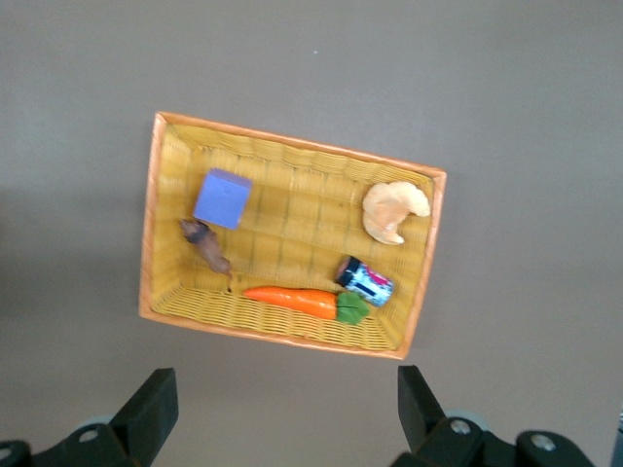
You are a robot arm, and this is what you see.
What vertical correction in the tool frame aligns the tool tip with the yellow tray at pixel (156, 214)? Should be 1.9 inches up.
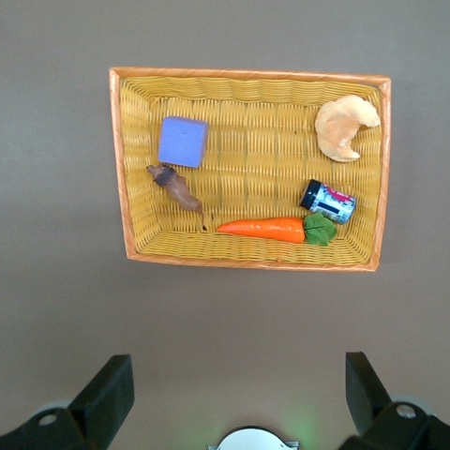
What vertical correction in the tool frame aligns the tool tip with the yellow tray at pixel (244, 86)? Should be 8.6 inches up.
